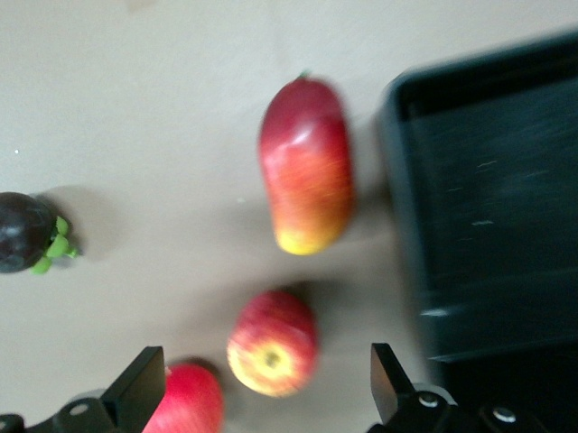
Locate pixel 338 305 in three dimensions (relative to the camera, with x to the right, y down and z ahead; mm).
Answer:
(40, 73, 299)

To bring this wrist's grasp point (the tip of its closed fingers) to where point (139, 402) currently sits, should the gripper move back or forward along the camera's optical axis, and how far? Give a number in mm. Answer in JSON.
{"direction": "back", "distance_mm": 39}

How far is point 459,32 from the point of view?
244 mm

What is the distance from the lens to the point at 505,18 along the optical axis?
0.240 metres

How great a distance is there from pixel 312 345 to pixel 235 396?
12.9 cm

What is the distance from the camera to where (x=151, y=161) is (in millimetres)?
279

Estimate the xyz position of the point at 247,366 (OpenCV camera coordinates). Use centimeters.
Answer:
(-3.1, 10.4, 24.8)

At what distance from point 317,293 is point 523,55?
231mm

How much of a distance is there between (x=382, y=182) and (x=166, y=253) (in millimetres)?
187

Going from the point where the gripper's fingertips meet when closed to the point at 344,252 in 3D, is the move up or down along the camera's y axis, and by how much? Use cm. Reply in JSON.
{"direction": "up", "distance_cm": 3.6}

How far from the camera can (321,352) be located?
310 mm

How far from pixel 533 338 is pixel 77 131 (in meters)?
0.412

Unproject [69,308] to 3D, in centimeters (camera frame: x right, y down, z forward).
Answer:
(-20.3, 8.0, 31.6)

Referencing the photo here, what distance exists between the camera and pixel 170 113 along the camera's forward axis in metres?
0.269

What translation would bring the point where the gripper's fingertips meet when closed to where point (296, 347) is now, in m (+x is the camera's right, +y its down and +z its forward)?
(0.014, 0.026, 0.079)

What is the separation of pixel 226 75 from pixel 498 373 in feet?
1.042

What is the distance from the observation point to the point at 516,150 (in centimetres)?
25.8

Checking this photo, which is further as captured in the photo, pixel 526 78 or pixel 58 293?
pixel 58 293

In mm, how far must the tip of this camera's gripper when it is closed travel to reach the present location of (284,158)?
115

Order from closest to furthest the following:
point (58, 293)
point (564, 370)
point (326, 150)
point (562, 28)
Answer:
1. point (326, 150)
2. point (562, 28)
3. point (564, 370)
4. point (58, 293)

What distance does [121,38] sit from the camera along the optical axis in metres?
0.258

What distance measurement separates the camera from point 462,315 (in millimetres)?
291

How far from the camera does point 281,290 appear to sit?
296 millimetres

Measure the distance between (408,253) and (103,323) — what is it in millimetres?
277

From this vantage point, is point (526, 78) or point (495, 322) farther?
point (495, 322)

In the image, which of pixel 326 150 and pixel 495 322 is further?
pixel 495 322

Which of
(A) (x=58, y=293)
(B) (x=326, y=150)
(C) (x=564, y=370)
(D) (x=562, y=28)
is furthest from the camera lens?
(A) (x=58, y=293)
